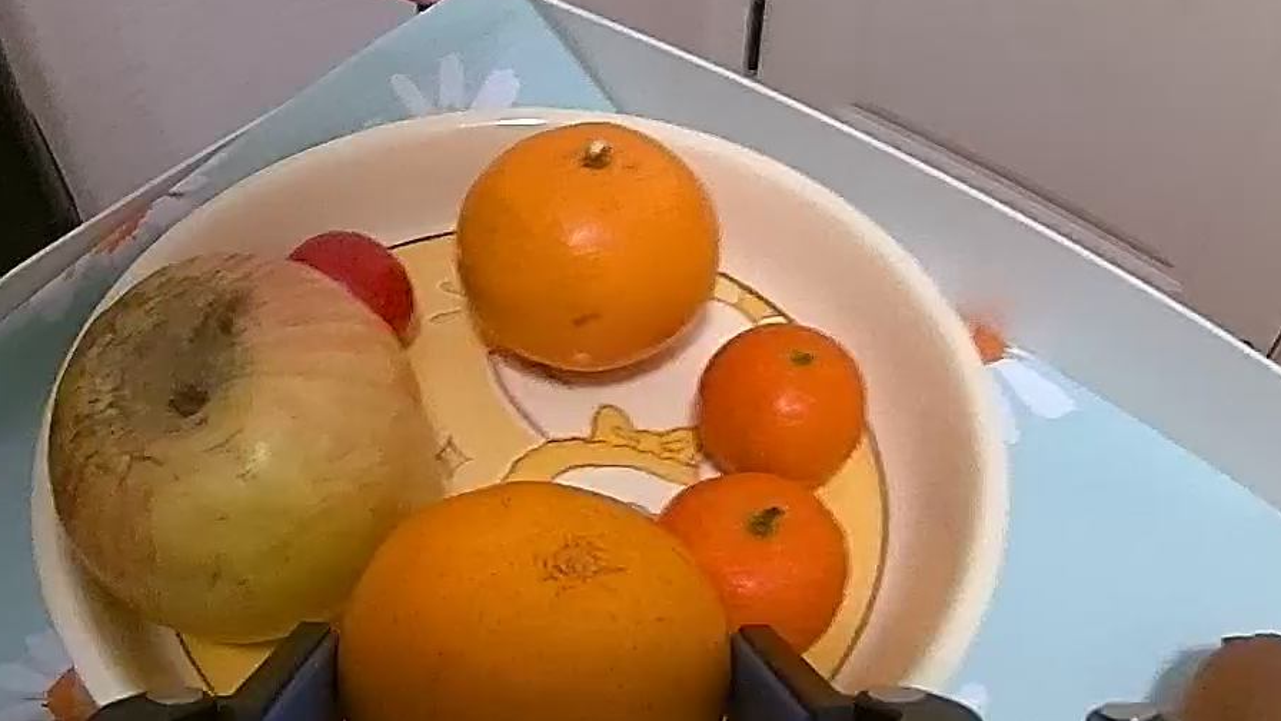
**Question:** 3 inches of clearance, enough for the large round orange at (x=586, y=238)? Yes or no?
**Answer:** Yes.

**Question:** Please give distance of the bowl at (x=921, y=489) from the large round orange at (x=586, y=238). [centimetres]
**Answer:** 8.9 centimetres.

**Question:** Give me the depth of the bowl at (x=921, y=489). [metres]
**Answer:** 0.214 metres.

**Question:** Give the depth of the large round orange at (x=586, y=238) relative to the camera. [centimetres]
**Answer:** 22.5 centimetres.

